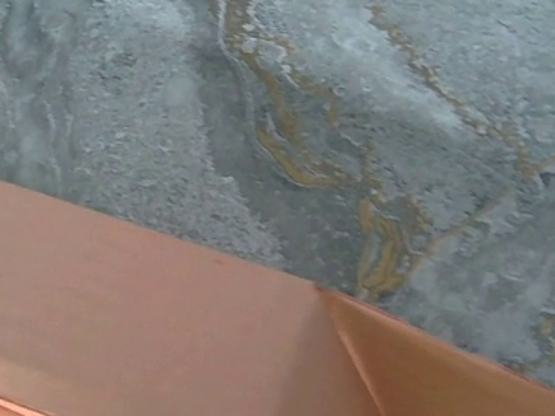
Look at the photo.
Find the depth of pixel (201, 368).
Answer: 3.2 in.
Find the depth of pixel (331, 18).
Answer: 8.0 in.
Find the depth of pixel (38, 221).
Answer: 3.7 in.
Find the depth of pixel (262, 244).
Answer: 7.4 in.
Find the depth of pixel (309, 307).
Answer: 3.6 in.
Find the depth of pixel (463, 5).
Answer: 7.6 in.
